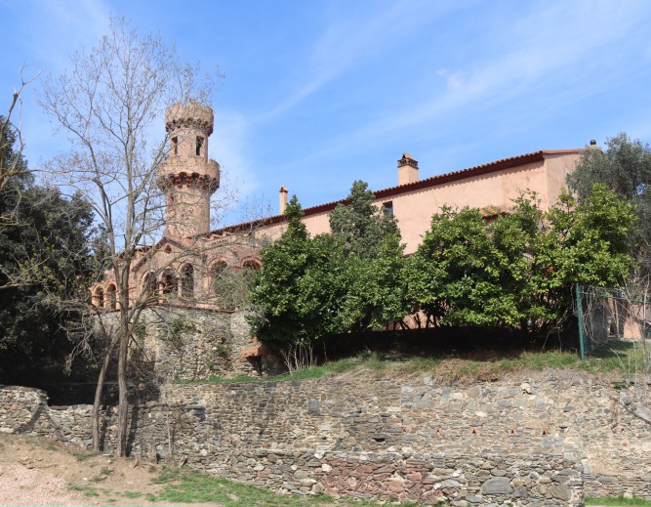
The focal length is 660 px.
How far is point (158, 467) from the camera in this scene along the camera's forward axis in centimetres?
1801

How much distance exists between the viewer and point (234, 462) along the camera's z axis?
16706mm

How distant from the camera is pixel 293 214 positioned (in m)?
26.1

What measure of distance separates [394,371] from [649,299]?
8.33 metres

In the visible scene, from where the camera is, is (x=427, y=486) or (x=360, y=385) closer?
(x=427, y=486)

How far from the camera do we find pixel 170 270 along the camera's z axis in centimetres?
2257

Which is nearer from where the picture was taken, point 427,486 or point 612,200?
point 427,486

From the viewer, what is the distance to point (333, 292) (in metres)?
24.0

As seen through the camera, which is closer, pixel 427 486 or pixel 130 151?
pixel 427 486

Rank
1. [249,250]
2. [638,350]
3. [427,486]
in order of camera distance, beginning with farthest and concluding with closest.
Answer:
1. [249,250]
2. [638,350]
3. [427,486]

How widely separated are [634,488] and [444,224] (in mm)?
9626

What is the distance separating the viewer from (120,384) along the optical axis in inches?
760

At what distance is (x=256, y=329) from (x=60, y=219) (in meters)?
7.90

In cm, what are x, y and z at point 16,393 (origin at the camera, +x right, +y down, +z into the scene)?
(-905, 409, 1938)

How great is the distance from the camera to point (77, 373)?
2558cm

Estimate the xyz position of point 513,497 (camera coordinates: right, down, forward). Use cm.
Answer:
(351, 454, 1208)

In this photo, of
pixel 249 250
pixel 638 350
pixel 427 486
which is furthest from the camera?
pixel 249 250

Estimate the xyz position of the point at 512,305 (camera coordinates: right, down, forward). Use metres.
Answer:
(5.74, 1.59, 19.93)

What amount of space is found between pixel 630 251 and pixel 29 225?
21.0 metres

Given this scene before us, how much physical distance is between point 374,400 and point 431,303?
408 centimetres

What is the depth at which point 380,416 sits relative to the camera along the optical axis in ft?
63.3

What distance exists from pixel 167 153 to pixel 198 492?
32.2ft

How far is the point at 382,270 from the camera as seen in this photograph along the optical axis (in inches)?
871
